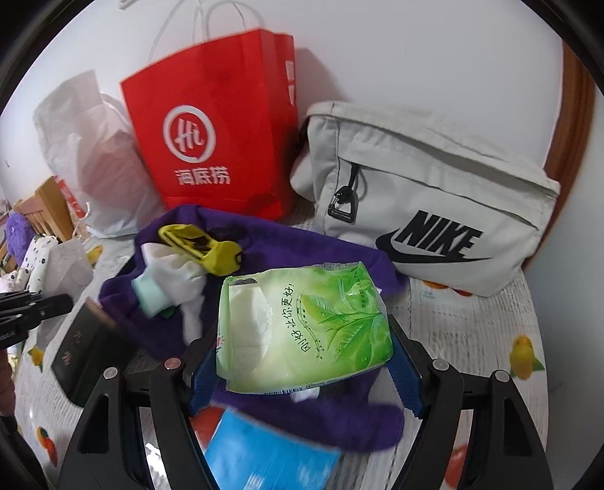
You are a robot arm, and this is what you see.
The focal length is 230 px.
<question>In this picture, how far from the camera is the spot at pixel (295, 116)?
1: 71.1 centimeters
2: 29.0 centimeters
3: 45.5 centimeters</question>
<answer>2</answer>
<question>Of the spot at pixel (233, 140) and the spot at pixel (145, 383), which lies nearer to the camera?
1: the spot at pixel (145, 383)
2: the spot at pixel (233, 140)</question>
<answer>1</answer>
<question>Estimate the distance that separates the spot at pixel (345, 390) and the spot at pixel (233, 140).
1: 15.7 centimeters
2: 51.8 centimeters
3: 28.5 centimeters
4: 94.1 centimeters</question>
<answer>3</answer>
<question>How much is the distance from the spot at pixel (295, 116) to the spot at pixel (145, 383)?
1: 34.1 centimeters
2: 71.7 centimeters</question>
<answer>1</answer>
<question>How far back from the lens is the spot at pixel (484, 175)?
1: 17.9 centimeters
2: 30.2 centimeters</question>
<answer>1</answer>
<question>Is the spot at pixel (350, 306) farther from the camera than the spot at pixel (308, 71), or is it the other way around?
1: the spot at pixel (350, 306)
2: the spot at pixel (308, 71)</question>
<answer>2</answer>
